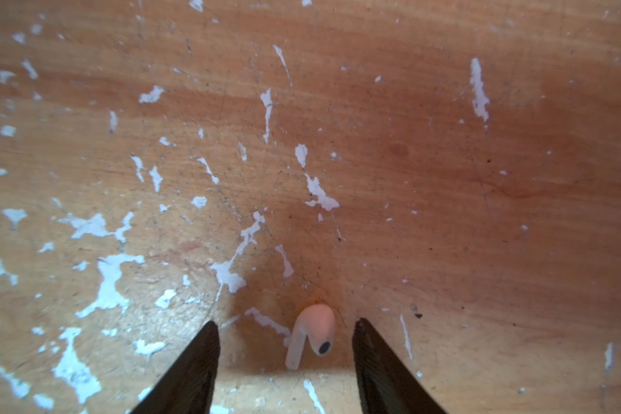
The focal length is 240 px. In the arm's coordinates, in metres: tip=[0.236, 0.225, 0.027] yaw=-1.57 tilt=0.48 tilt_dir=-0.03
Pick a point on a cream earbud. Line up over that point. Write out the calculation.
Cream earbud: pixel (315, 323)
Going straight down, the gripper lands at: (284, 312)
Gap right in the image ≈ 0.013 m
Gap up in the image ≈ -0.002 m
Image right, in the arm's axes = (cos(yaw), sin(yaw)) = (cos(-1.57), sin(-1.57)) = (0.001, -1.000)
Image up, in the arm's axes = (-sin(yaw), cos(yaw)) = (1.000, 0.001)
Move = gap right × image right + gap up × image up = 0.013 × (0.001, -1.000) + (-0.002) × (1.000, 0.001) = (-0.002, -0.013) m
New position = tip + move = (0.236, 0.225) + (-0.002, -0.013) = (0.234, 0.212) m
Length of the move = √((-0.002)² + (-0.013)²) = 0.013 m
Already lined up (within 0.02 m)? 0.013 < 0.02, so yes
